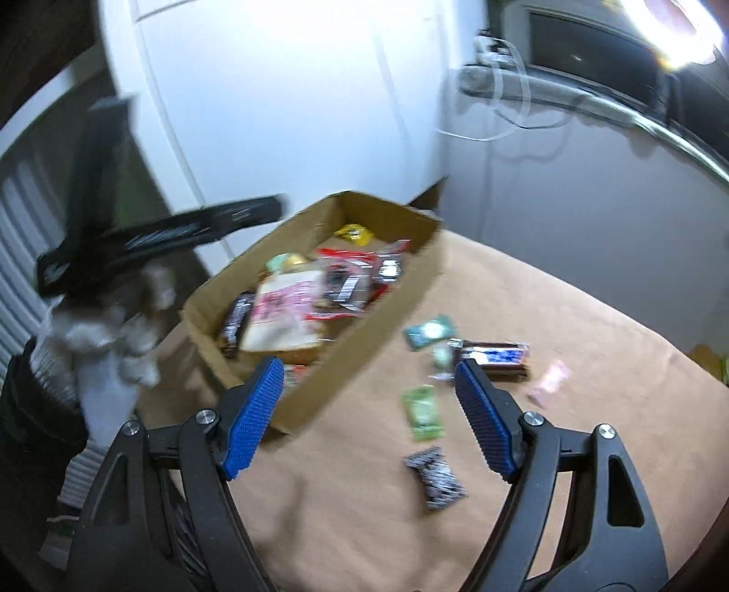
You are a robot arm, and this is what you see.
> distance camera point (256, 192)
14.3 inches
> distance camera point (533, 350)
9.3 inches
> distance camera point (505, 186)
25.2 inches
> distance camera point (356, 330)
8.5 inches
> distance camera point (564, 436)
2.4 inches
